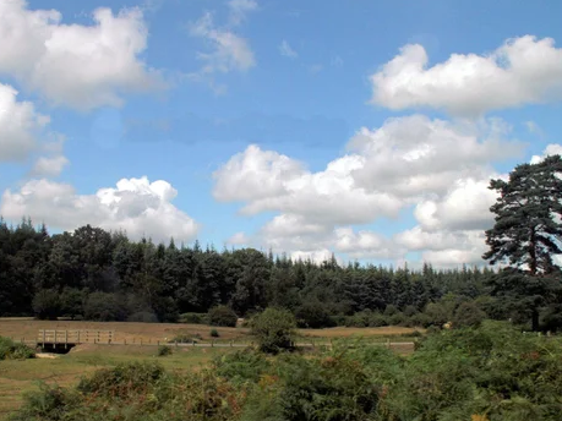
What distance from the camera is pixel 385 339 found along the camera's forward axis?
143ft

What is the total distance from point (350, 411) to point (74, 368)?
20333 millimetres

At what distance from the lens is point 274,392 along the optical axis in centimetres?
1051

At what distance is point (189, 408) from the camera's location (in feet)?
37.0

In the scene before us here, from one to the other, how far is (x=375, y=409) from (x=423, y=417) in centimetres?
89

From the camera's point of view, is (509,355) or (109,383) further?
(109,383)

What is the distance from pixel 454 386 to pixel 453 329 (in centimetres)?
363

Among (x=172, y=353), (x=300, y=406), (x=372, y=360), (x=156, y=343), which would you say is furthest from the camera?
(x=156, y=343)

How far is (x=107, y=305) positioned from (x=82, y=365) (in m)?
52.1

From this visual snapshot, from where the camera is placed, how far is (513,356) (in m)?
11.0

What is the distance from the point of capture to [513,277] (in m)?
42.6

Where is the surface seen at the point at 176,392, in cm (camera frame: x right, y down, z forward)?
(-223, 389, 1253)

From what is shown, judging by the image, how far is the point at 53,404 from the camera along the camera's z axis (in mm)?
13413

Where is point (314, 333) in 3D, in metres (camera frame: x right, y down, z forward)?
(3.93, 14.69, 70.07)

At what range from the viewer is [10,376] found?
2487 centimetres

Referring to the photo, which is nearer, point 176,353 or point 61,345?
point 176,353

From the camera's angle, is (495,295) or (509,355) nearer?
(509,355)

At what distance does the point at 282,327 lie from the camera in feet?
115

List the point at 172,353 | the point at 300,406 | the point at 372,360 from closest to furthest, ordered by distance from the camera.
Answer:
the point at 300,406, the point at 372,360, the point at 172,353

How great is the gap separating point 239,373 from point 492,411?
6995mm

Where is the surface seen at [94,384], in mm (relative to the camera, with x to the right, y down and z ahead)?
(-4852, 4545, 15212)

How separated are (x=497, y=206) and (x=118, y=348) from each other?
31.5 meters

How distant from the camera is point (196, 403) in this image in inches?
454
